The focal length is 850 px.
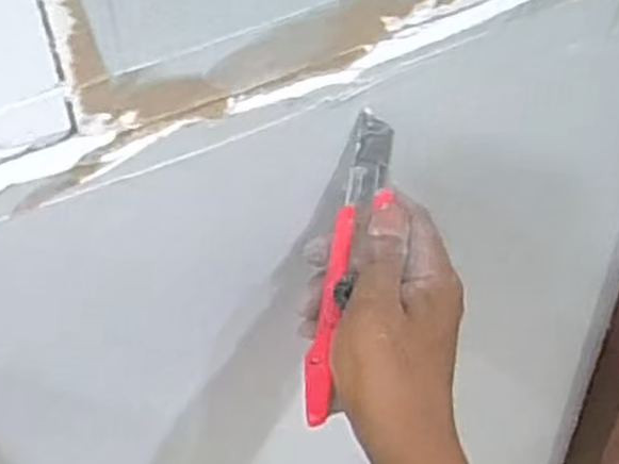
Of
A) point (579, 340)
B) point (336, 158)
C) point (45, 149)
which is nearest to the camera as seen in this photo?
point (45, 149)

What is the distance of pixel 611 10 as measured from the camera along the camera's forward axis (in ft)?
1.625

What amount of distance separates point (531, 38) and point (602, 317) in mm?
343

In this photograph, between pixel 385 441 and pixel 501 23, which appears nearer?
pixel 385 441

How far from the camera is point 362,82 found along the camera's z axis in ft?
1.406

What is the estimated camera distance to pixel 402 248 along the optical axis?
43.9cm

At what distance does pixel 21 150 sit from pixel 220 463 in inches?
11.63

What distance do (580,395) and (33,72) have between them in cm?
63.1

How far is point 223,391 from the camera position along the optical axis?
1.729 ft

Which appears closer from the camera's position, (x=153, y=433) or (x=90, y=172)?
(x=90, y=172)

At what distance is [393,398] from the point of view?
400mm

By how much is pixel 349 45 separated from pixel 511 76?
12.5 cm

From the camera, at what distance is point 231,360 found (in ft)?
1.668

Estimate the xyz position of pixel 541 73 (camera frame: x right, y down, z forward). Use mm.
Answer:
(137, -93, 508)

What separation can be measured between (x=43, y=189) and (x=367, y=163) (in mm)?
167

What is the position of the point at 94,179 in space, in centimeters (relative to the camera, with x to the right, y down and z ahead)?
(-9.7, -2.4, 37.9)

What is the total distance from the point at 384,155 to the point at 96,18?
17.2cm

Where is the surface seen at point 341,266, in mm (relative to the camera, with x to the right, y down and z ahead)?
(17, 18, 455)

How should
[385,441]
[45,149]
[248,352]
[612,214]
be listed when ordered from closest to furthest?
[45,149] → [385,441] → [248,352] → [612,214]

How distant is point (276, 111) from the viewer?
0.412 m

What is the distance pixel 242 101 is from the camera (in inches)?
15.59

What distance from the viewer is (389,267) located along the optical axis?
43.4 centimetres

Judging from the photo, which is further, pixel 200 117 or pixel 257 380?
pixel 257 380
